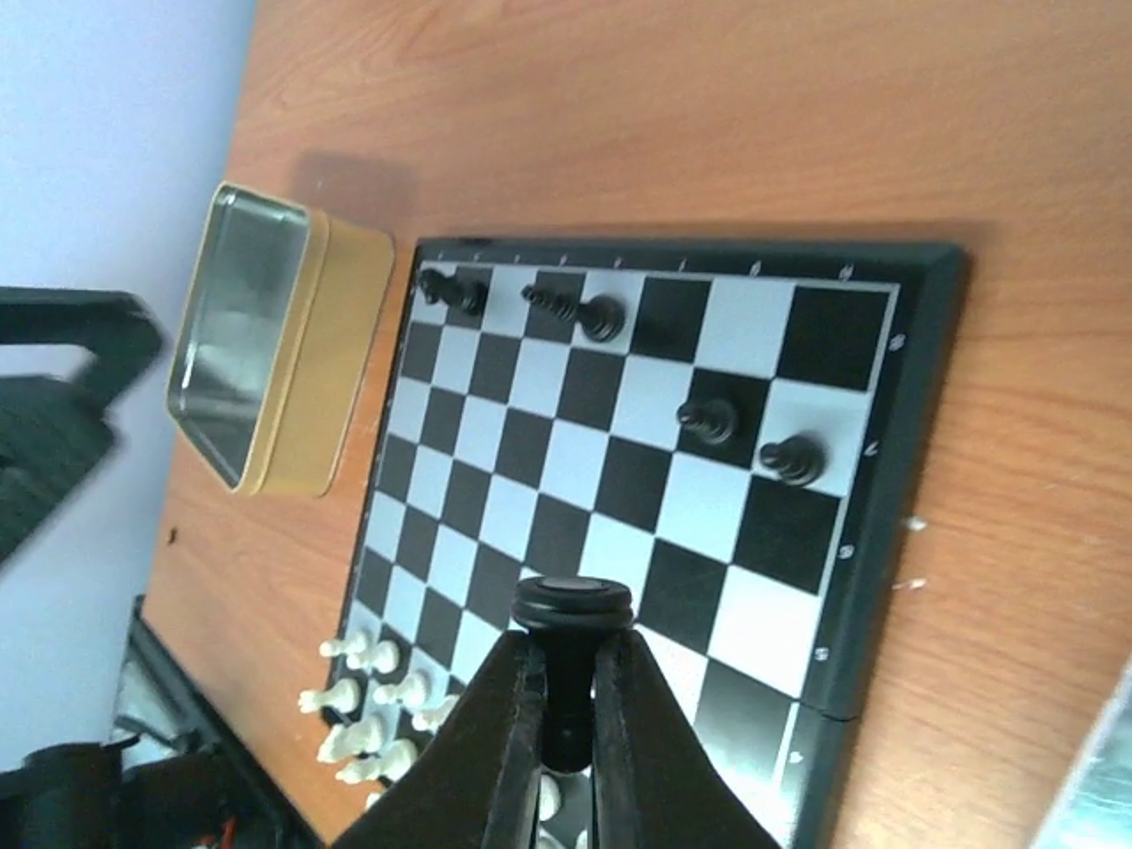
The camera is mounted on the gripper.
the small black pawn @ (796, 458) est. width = 18 mm
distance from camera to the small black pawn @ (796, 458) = 212 mm
